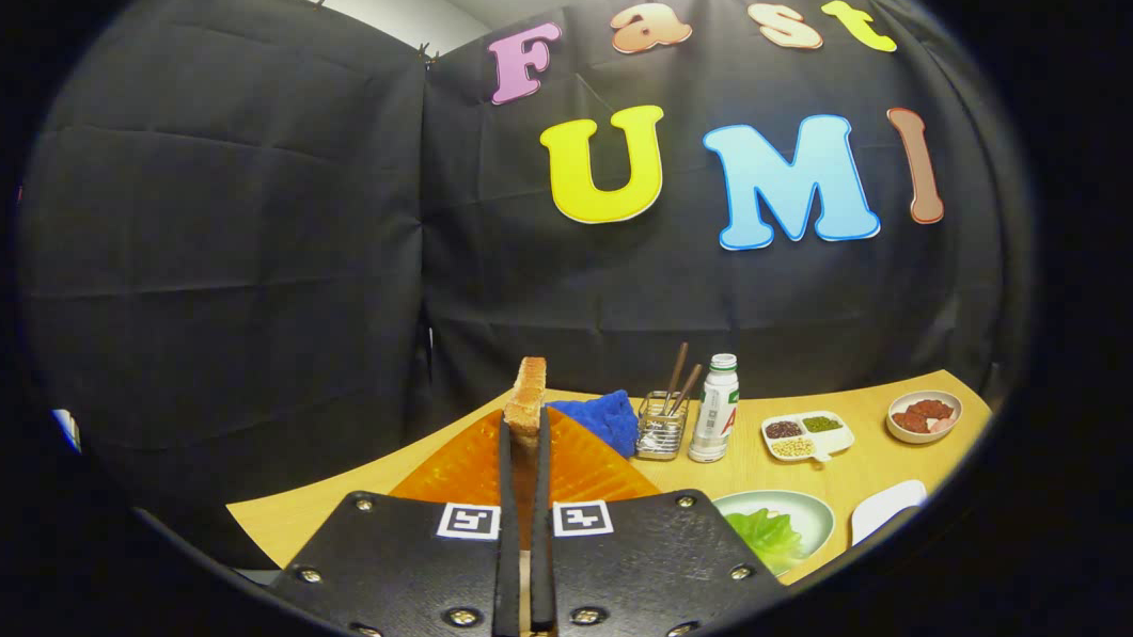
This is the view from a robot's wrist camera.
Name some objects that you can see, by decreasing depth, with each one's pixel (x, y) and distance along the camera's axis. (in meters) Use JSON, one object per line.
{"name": "pink letter", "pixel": [515, 81], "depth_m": 0.901}
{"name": "yellow letter", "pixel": [575, 194], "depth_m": 0.807}
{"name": "yellow letter", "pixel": [643, 27], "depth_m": 0.677}
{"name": "blue cloth", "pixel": [611, 417], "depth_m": 0.504}
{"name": "wire utensil holder", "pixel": [662, 425], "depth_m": 0.460}
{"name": "white bottle", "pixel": [717, 415], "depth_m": 0.398}

